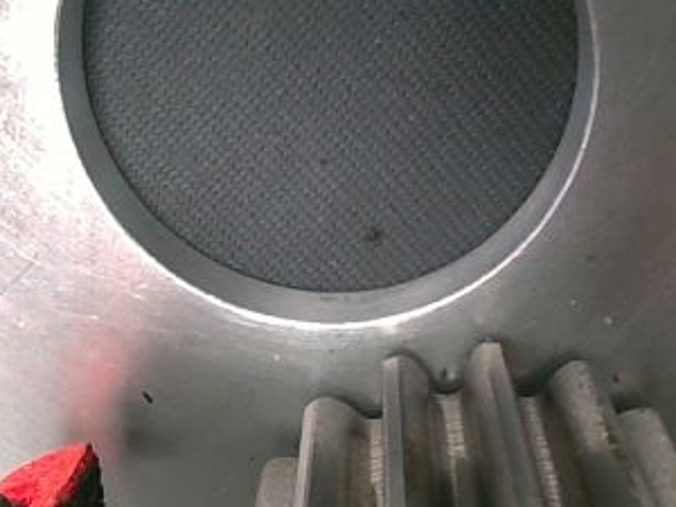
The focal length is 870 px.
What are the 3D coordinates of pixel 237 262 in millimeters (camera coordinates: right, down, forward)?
(-11, 1, 98)

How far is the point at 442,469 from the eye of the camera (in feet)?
0.28

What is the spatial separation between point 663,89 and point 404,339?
3.7 cm

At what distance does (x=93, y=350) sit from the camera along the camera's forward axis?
0.10m

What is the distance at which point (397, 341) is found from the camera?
0.10 meters

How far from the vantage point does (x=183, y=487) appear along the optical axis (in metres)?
0.10

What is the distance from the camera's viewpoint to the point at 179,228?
9.7 centimetres

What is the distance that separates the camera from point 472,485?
0.08 meters

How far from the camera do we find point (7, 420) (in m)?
0.10

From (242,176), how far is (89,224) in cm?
1.7

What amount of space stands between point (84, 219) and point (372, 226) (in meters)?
0.03

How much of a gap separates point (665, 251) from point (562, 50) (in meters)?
0.02

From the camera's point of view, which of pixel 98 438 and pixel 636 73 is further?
pixel 98 438

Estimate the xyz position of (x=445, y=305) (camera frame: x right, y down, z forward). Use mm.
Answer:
(12, 6, 94)

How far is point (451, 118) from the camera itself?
0.09 m

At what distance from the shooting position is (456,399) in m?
0.09

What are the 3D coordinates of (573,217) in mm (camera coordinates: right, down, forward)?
(24, -4, 88)
